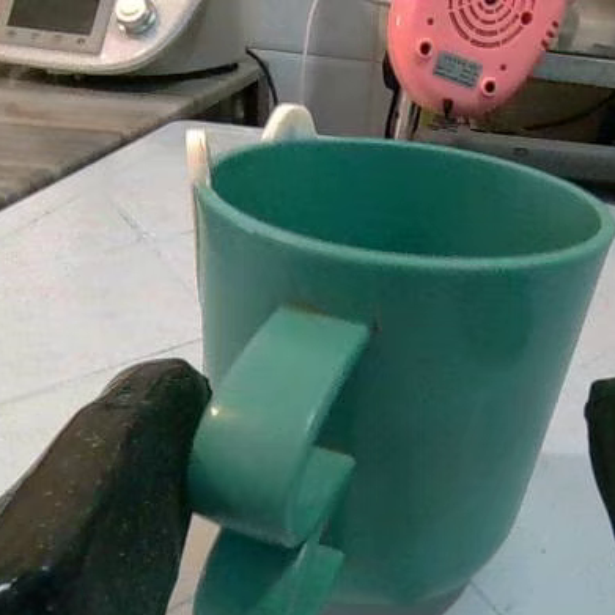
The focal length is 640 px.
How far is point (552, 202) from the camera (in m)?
0.145
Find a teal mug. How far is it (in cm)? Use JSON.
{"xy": [397, 368], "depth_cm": 9.9}
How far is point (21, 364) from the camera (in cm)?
23.1
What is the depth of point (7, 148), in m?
0.450
